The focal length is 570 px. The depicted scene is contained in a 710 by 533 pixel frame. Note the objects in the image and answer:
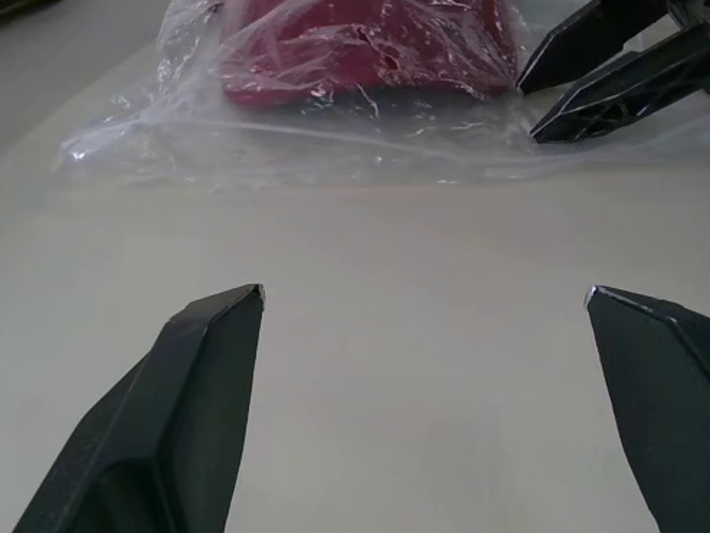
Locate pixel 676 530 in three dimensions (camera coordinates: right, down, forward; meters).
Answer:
(0.043, 0.035, 0.072)

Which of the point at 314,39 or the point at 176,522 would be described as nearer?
the point at 176,522

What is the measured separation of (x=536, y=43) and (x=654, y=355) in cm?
24.5

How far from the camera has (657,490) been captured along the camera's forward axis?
3.02 inches

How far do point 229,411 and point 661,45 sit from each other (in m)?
0.214

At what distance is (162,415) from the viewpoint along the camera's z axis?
2.52 inches

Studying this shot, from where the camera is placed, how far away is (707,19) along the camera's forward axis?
0.200 meters

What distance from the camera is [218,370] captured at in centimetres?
7.7

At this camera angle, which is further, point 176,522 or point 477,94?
point 477,94

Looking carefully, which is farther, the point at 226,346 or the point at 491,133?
the point at 491,133

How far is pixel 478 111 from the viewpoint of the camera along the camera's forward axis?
0.857 feet

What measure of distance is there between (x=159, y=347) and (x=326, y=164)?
0.184 m

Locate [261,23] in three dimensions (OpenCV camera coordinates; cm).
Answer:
(-4.3, -11.2, 26.4)

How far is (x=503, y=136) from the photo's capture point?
0.251m

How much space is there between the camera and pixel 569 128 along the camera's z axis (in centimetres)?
23.5

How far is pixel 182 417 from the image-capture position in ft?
0.213

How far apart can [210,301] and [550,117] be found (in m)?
0.192

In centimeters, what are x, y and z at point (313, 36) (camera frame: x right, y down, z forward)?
(-1.8, -10.2, 25.4)

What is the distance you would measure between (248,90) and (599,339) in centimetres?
20.9

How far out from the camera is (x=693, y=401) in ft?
0.227
